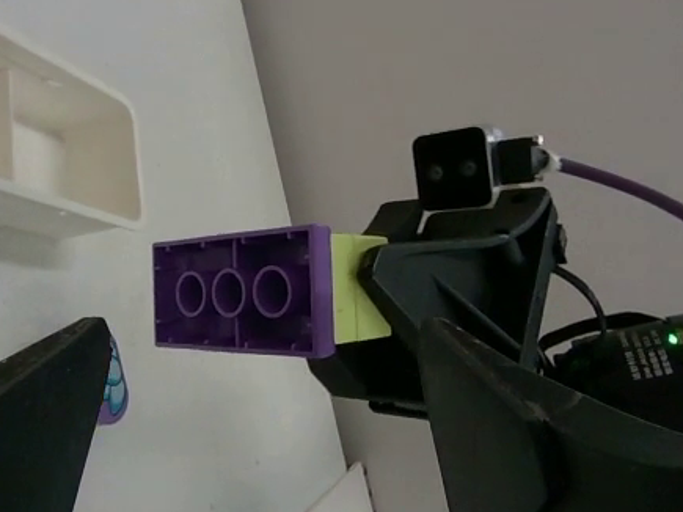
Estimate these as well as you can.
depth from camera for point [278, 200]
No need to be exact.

79 centimetres

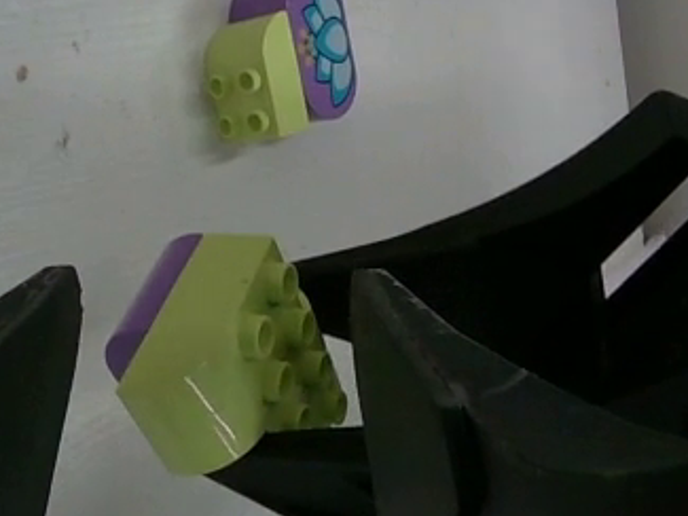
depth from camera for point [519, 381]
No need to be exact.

10 centimetres

